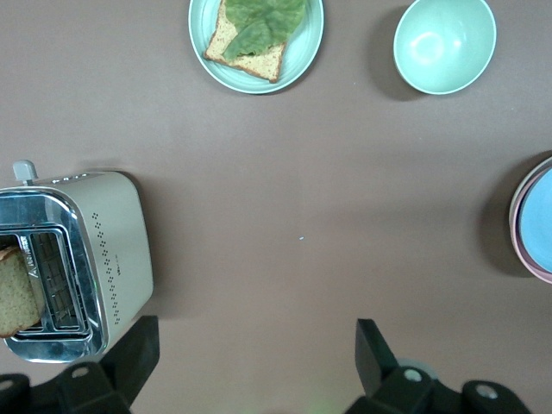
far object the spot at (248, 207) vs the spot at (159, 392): the spot at (159, 392)
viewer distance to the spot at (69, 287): 44.2 cm
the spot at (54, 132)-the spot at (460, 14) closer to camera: the spot at (460, 14)
